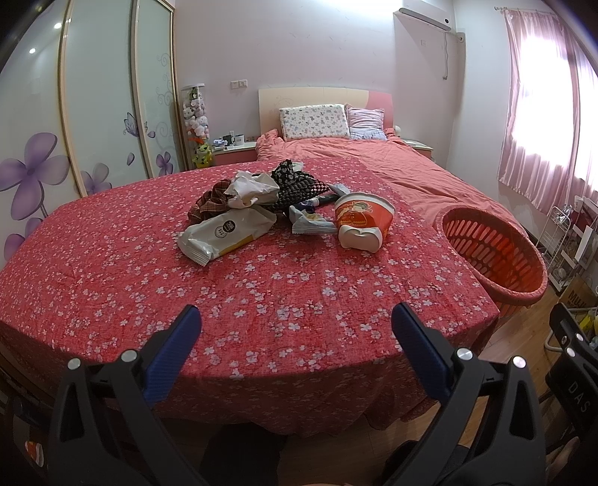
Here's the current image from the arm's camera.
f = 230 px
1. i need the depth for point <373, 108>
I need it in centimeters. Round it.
209
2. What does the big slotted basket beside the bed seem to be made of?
It seems to be made of plastic.
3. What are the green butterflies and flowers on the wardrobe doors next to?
The flowers and butterflies on the wardrobe doors are purple, not green, and they are near the bedside table and the bed.
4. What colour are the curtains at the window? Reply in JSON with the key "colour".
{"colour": "pink"}
